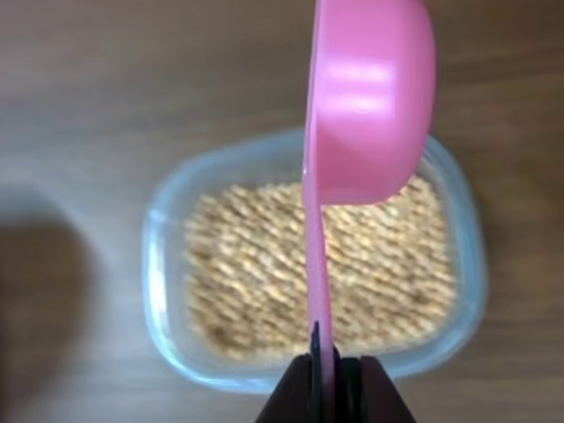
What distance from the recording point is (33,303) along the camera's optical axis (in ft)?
1.235

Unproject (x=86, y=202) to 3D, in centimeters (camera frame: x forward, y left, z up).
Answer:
(37.9, 13.3, 0.7)

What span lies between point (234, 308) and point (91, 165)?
0.560 ft

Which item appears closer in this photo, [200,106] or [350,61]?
[350,61]

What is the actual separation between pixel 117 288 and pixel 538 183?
10.63 inches

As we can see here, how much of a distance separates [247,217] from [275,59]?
126 mm

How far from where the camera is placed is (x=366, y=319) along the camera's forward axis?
265 mm

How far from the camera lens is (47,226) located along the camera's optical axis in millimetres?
385

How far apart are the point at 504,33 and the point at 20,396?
1.268ft

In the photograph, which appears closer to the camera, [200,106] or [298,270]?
[298,270]

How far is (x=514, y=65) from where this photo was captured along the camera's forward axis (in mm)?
302

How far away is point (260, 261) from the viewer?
0.925ft

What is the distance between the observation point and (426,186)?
267 millimetres

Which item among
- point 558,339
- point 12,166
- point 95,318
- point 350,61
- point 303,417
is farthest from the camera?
point 12,166

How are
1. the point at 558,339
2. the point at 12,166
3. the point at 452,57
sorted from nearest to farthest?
1. the point at 558,339
2. the point at 452,57
3. the point at 12,166

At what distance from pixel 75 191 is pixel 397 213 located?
232 mm

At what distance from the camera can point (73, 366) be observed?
357 millimetres

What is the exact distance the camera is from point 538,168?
28.7 centimetres

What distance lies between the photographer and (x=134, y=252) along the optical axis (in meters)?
0.360

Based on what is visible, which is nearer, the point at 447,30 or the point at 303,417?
the point at 303,417

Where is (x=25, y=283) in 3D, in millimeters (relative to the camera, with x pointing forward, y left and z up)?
(381, 174, -49)

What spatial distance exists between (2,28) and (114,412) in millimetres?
310

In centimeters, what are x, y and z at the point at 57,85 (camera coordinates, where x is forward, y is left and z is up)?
(40.8, 16.6, 9.5)
